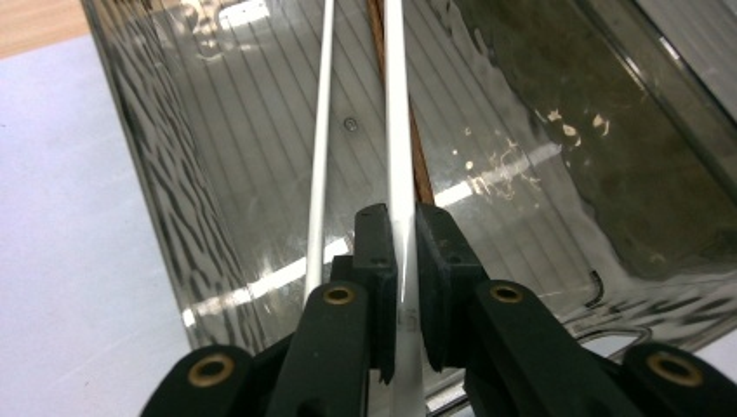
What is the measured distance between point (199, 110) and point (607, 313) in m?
0.218

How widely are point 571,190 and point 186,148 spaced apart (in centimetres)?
18.4

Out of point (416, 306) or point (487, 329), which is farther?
point (416, 306)

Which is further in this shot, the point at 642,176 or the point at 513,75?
the point at 513,75

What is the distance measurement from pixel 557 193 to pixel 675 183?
0.058m

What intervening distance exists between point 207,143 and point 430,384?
0.149 metres

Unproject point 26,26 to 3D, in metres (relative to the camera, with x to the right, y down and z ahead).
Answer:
(-0.185, -0.099, 0.204)

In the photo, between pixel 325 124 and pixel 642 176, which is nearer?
pixel 642 176

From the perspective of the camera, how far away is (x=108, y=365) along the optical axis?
0.511 feet

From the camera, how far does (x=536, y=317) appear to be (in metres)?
0.063

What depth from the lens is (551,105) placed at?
17.1 centimetres

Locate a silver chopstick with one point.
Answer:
(398, 131)

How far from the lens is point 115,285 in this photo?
6.51 inches

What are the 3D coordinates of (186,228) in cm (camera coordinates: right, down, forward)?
(-5.6, 0.6, 11.6)

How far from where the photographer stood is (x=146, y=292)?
0.165 meters

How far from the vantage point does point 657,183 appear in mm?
137

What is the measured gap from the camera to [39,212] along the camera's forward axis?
173 millimetres

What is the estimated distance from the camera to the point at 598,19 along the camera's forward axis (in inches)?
5.45
